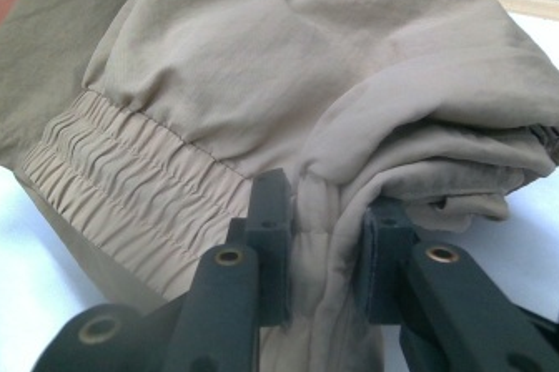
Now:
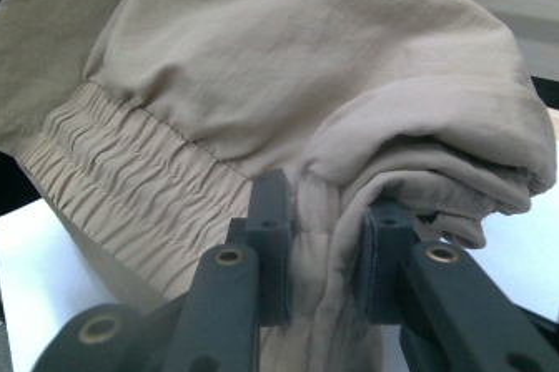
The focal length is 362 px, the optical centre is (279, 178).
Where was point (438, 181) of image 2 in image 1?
moved
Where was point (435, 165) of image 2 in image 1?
moved
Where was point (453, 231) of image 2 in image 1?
on the gripper
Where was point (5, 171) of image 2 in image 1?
out of view
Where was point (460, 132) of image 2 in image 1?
moved
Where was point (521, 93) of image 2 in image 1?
moved
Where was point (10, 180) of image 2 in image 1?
out of view
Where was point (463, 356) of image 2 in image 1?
on the gripper
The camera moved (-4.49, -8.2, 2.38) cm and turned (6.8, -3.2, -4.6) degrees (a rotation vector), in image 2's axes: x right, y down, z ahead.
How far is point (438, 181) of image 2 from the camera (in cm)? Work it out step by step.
Match in image 1: it moved, so can't triangulate
Depth by eye ≈ 8.9 cm
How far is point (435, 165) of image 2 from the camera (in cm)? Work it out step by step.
Match in image 1: it moved, so can't triangulate
Depth by eye ≈ 8.8 cm
